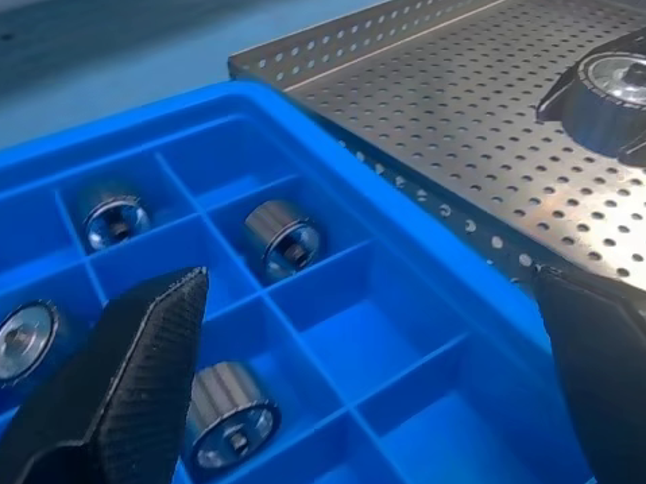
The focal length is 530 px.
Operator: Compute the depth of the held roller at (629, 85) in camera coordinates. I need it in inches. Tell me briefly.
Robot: The camera sees the held roller at (629, 85) at a depth of 7.1 inches.
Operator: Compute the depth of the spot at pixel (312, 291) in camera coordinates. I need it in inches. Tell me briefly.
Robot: In camera coordinates, the spot at pixel (312, 291) has a depth of 8.3 inches.
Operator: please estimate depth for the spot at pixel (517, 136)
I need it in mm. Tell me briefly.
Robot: Measured from the camera, the spot at pixel (517, 136) is 339 millimetres away.
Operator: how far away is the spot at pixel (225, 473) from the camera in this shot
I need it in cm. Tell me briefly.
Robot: Along the camera's viewing axis, the spot at pixel (225, 473) is 17.4 centimetres out.
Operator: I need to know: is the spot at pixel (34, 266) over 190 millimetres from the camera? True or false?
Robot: true
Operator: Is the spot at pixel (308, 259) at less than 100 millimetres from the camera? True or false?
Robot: false
